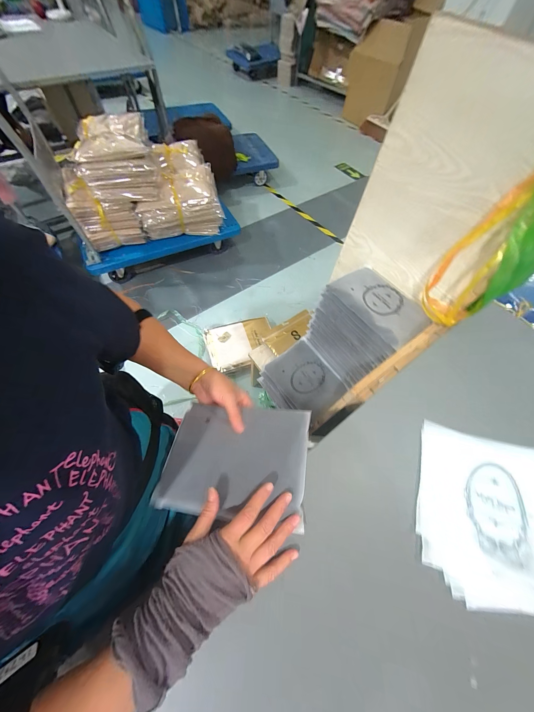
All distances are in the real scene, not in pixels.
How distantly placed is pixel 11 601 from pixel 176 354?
0.993 ft

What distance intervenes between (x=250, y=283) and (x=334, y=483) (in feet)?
3.913

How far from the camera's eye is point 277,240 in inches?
62.53

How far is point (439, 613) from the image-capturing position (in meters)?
0.327

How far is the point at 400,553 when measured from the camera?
396mm

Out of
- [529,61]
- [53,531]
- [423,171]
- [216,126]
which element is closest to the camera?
[53,531]

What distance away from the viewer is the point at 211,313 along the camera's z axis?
133.6 cm

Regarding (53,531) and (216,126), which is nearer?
(53,531)

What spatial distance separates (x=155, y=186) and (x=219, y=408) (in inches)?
45.68

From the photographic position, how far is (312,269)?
153.1 centimetres

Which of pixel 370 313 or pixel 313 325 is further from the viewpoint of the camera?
pixel 313 325

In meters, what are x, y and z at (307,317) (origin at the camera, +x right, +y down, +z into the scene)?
(0.159, -0.151, 0.926)

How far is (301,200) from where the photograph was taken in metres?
2.039

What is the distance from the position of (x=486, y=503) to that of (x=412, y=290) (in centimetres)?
43.8

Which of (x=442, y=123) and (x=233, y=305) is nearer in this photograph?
(x=442, y=123)

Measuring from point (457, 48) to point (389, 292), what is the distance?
0.368 m

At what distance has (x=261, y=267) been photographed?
1.503m

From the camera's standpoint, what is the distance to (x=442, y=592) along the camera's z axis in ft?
1.113

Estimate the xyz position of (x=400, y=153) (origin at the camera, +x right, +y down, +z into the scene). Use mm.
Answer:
(253, -386, 451)

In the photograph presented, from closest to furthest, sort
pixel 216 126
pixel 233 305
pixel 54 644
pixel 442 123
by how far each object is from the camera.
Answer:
pixel 54 644, pixel 442 123, pixel 233 305, pixel 216 126

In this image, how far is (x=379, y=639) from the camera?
0.336 m

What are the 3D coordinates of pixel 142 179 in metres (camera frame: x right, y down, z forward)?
(-0.534, -0.760, 1.022)

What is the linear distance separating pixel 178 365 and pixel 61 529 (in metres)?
0.251
